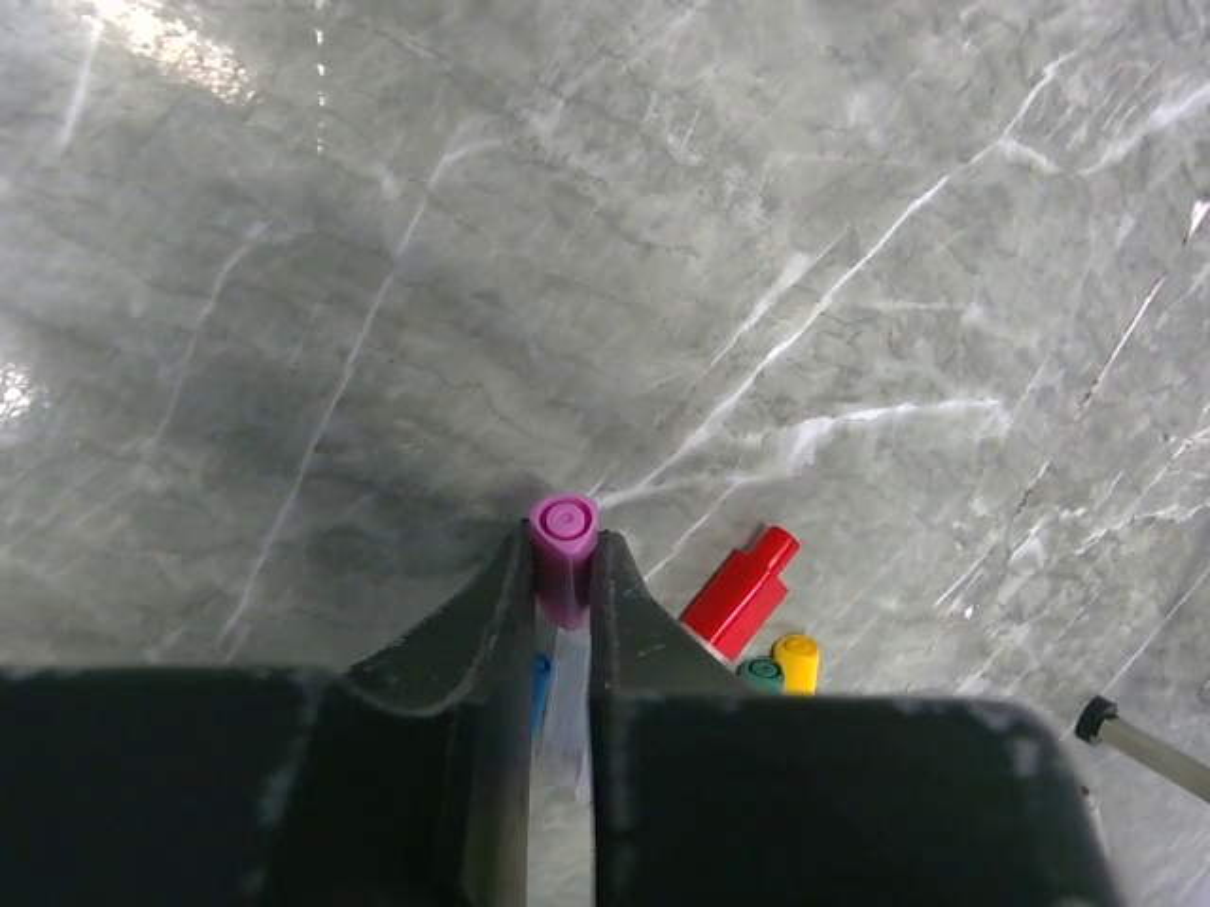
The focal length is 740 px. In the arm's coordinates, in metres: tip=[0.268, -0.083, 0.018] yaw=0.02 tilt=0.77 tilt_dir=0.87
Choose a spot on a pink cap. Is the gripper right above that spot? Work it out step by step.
Pink cap: pixel (564, 530)
Where the gripper would land: (549, 528)
Error right in the image ≈ -0.010 m (measured in the arm's xy plane; from this camera angle, the point appears right of the landing spot)
Error up in the image ≈ 0.011 m
Image right, in the arm's axes = (cos(yaw), sin(yaw)) = (cos(0.02), sin(0.02)) = (1.000, 0.020)
Image up, in the arm's axes = (-sin(yaw), cos(yaw)) = (-0.020, 1.000)
Move = error right × image right + error up × image up = -0.010 × (1.000, 0.020) + 0.011 × (-0.020, 1.000) = (-0.010, 0.011) m
Goal = tip + move = (0.268, -0.083) + (-0.010, 0.011) = (0.258, -0.072) m
Distance to move = √((-0.010)² + 0.011²) = 0.015 m
Lined up (within 0.02 m)? 0.015 < 0.02, so yes
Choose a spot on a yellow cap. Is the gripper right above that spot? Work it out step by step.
Yellow cap: pixel (796, 660)
Where the gripper would land: (549, 528)
Error right in the image ≈ 0.072 m
Error up in the image ≈ -0.053 m
Image right, in the arm's axes = (cos(yaw), sin(yaw)) = (cos(0.02), sin(0.02)) = (1.000, 0.020)
Image up, in the arm's axes = (-sin(yaw), cos(yaw)) = (-0.020, 1.000)
Move = error right × image right + error up × image up = 0.072 × (1.000, 0.020) + (-0.053) × (-0.020, 1.000) = (0.073, -0.052) m
Goal = tip + move = (0.268, -0.083) + (0.073, -0.052) = (0.341, -0.135) m
Distance to move = √(0.073² + (-0.052)²) = 0.090 m
Lined up (within 0.02 m)? 0.090 ≥ 0.02, so no
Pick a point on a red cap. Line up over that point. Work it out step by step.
Red cap: pixel (742, 590)
Where the gripper would land: (549, 528)
Error right in the image ≈ 0.047 m
Error up in the image ≈ -0.023 m
Image right, in the arm's axes = (cos(yaw), sin(yaw)) = (cos(0.02), sin(0.02)) = (1.000, 0.020)
Image up, in the arm's axes = (-sin(yaw), cos(yaw)) = (-0.020, 1.000)
Move = error right × image right + error up × image up = 0.047 × (1.000, 0.020) + (-0.023) × (-0.020, 1.000) = (0.047, -0.022) m
Goal = tip + move = (0.268, -0.083) + (0.047, -0.022) = (0.315, -0.105) m
Distance to move = √(0.047² + (-0.022)²) = 0.052 m
Lined up already (within 0.02 m)? 0.052 ≥ 0.02, so no
